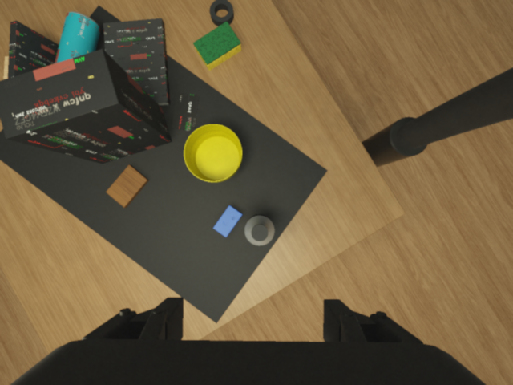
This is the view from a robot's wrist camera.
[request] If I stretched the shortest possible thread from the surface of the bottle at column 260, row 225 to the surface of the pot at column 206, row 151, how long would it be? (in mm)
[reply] 96 millimetres
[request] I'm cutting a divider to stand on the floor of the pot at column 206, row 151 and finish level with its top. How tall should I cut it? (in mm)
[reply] 64 millimetres
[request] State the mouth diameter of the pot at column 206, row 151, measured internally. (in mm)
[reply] 118 millimetres
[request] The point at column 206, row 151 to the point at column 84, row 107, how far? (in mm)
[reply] 273 millimetres
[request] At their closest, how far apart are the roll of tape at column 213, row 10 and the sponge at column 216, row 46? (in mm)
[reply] 10 millimetres
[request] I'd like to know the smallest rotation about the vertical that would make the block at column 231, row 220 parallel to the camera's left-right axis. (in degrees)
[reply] 55°
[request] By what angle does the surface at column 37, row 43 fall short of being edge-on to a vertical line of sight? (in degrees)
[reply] 16°
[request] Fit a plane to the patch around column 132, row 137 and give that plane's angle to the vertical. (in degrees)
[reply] 0°
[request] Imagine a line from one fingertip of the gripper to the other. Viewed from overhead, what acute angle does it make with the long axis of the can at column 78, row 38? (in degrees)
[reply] 79°
